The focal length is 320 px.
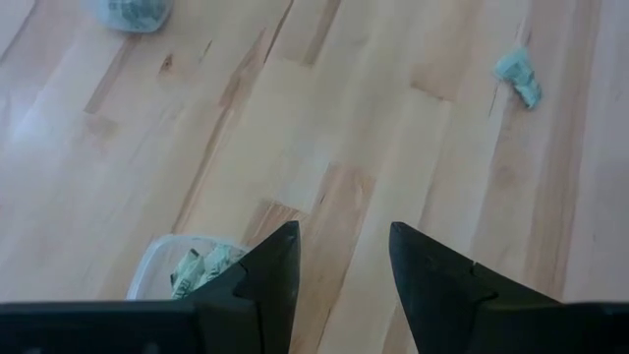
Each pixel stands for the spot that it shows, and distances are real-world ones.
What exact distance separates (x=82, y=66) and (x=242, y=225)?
0.21 m

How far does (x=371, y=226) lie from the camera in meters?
0.26

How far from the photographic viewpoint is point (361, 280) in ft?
0.82

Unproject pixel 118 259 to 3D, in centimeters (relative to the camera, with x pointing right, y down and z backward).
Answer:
(-15.7, 6.2, -24.9)

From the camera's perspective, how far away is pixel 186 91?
283 millimetres

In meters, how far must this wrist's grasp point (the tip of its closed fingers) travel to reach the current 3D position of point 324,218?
0.15

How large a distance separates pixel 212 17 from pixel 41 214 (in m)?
0.23

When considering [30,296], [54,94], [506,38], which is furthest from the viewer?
[506,38]

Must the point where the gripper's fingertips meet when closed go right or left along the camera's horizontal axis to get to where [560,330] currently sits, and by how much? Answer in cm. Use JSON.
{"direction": "right", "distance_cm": 2.1}

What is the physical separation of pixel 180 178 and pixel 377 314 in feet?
0.63

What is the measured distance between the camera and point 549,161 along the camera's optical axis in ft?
0.91

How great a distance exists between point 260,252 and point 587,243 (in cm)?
29.9

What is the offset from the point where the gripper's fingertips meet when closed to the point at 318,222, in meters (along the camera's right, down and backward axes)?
(-0.009, 0.016, -0.150)

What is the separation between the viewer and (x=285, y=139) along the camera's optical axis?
27.5 centimetres

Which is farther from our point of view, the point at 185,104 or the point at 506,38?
the point at 506,38

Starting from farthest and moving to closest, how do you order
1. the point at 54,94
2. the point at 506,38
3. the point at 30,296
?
1. the point at 506,38
2. the point at 54,94
3. the point at 30,296

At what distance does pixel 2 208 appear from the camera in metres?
0.26

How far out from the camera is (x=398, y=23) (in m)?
0.30

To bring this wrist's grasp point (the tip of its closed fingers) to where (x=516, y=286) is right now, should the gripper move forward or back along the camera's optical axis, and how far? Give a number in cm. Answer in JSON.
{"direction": "back", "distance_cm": 4.6}

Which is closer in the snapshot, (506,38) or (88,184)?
(88,184)

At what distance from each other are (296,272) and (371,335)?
0.18 m

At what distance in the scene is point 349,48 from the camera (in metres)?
0.30

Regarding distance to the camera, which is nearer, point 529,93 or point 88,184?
point 88,184

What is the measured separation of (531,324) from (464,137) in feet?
0.85

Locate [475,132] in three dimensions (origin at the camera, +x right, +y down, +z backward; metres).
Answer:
(0.140, -0.042, -0.281)

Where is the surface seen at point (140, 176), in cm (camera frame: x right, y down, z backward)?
(-14.8, -0.3, -26.4)

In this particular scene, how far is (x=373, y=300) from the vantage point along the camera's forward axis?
0.25 m
